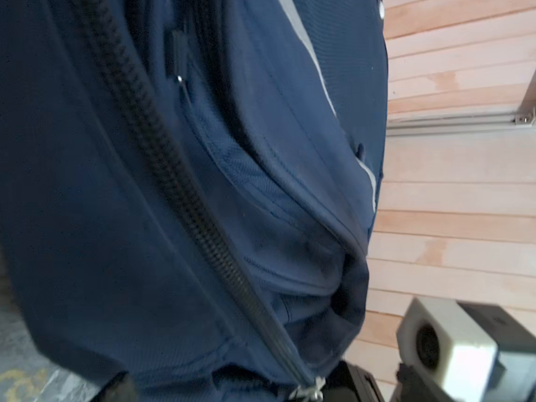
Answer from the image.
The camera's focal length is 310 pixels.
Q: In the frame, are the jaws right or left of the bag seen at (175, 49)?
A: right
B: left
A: A
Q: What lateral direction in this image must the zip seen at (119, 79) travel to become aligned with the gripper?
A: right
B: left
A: A
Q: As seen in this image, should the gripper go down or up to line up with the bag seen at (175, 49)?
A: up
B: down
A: A
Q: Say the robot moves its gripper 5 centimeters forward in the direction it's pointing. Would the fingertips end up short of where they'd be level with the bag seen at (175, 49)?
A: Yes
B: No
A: B
